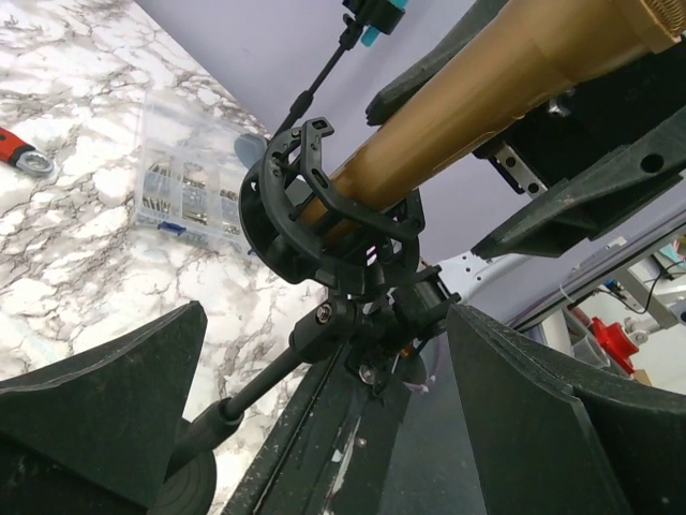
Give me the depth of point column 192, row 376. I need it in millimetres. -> About 138 millimetres.
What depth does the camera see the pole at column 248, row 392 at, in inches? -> 9.8 inches.
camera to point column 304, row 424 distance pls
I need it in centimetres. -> Roughly 48.1 centimetres from the viewpoint.
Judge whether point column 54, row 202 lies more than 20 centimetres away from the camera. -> yes
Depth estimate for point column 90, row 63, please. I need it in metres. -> 0.616 metres or so.
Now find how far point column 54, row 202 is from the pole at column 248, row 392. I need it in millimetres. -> About 348 millimetres.
